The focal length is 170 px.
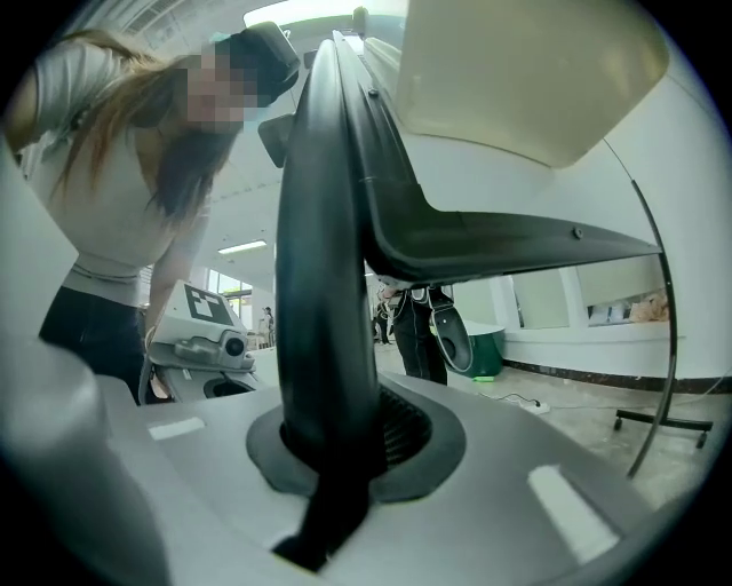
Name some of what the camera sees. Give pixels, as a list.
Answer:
- stand post (327,287)
- tray (515,69)

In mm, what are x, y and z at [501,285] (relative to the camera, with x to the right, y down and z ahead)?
(1596, -32, 1706)

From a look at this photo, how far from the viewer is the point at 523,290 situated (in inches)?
59.90

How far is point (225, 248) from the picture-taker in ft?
9.455

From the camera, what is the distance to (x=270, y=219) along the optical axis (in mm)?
2783

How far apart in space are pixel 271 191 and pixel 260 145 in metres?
0.779

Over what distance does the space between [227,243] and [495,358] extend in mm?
5006

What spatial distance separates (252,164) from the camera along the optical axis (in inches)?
64.65

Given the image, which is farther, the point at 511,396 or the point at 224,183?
the point at 224,183

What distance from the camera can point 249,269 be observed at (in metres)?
4.680

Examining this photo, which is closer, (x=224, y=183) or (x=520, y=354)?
(x=520, y=354)

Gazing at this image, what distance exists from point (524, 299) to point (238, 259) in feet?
18.733

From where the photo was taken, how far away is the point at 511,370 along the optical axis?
4.670ft

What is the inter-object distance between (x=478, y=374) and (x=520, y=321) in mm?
811

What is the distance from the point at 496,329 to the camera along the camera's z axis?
159.6cm

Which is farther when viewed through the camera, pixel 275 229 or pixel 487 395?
pixel 275 229

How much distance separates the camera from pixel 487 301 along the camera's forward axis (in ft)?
6.763

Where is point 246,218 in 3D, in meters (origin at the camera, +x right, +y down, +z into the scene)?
(-2.086, -1.241, 2.578)
